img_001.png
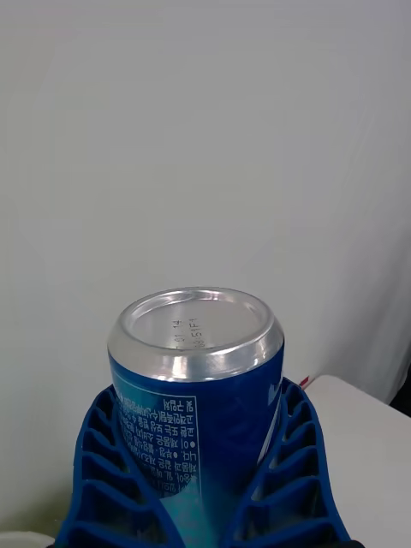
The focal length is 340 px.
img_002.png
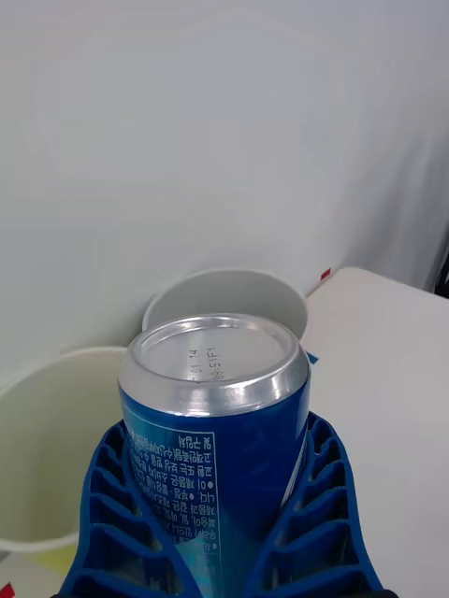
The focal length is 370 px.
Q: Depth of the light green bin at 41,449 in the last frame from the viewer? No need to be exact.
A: 43 centimeters
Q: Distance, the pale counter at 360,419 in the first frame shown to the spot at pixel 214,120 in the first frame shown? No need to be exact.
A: 66 centimeters
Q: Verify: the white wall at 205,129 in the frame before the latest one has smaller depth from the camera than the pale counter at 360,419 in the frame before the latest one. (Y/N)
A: Y
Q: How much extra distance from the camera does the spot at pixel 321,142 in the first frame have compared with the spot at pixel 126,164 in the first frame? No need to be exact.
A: 19 centimeters
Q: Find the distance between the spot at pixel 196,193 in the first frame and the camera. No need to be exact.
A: 36 centimeters
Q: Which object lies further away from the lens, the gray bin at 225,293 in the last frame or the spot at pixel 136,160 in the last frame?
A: The gray bin at 225,293 in the last frame
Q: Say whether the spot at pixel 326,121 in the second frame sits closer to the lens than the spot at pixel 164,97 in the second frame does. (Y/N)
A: N
